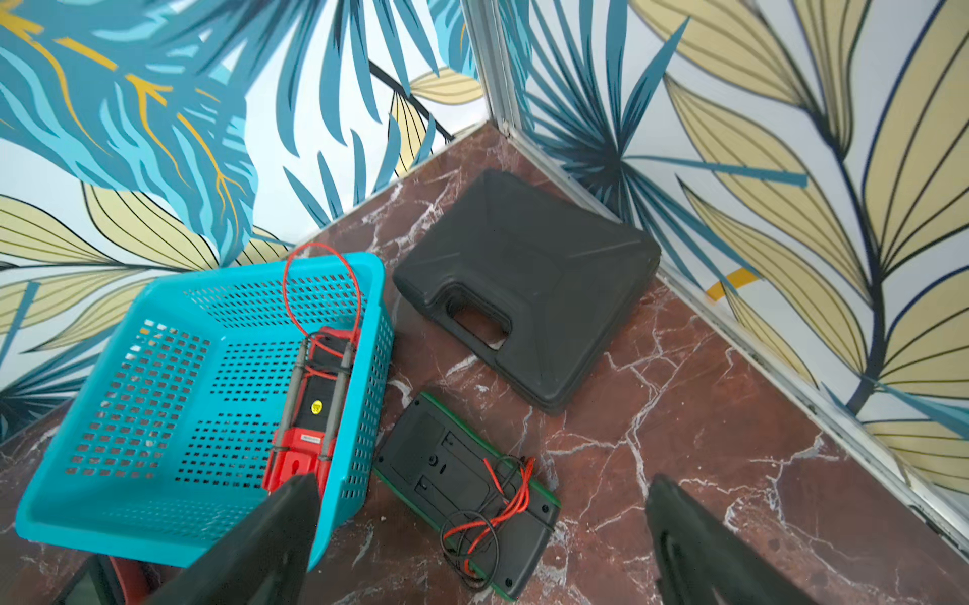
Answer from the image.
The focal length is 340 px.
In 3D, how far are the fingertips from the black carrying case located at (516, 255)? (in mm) 285 millimetres, roughly.
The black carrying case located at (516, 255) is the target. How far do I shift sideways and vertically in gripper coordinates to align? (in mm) The gripper should go 40 millimetres right and 36 millimetres down.
